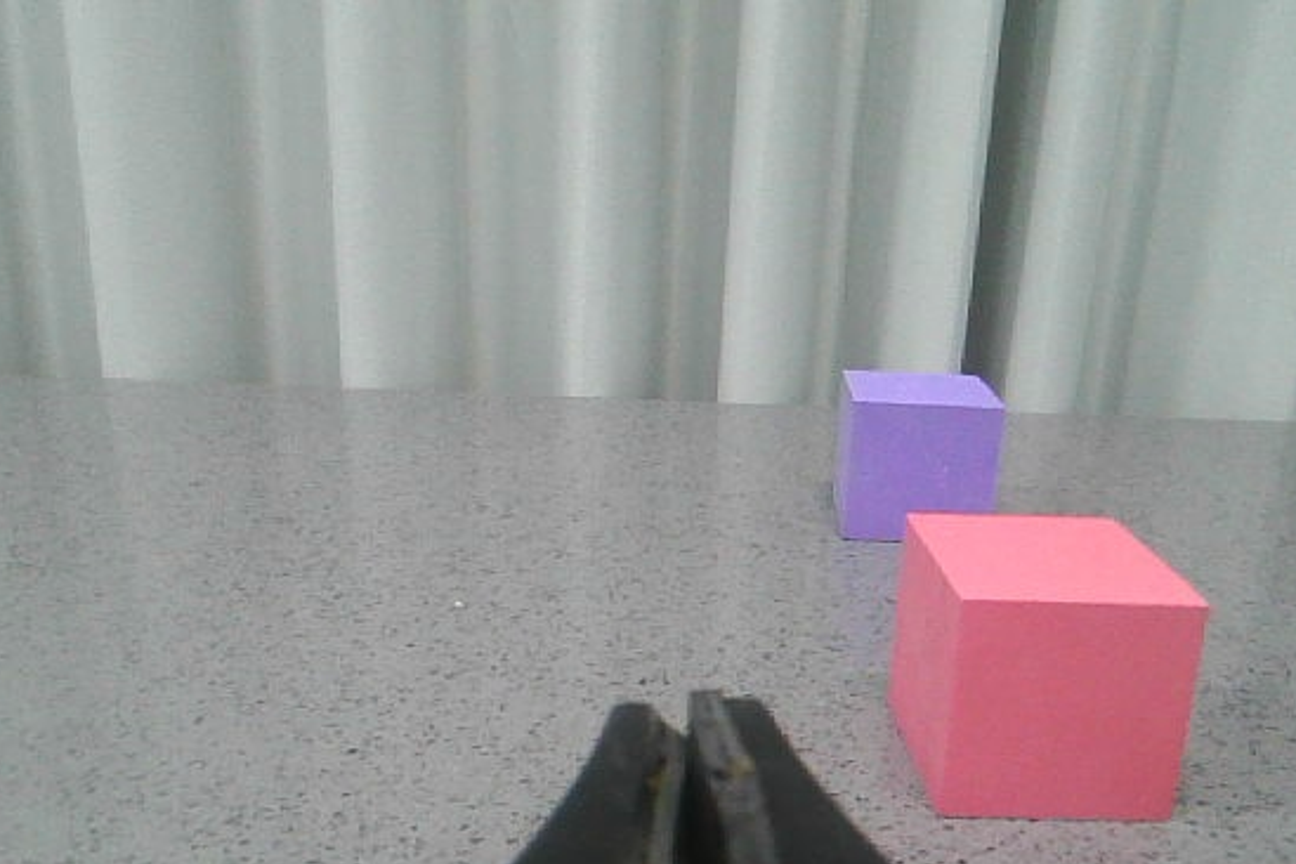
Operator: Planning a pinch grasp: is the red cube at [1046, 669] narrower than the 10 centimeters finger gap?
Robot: yep
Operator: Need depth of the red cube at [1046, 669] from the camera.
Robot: 27.7 centimeters.
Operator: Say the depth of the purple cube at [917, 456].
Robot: Roughly 46.8 centimeters.
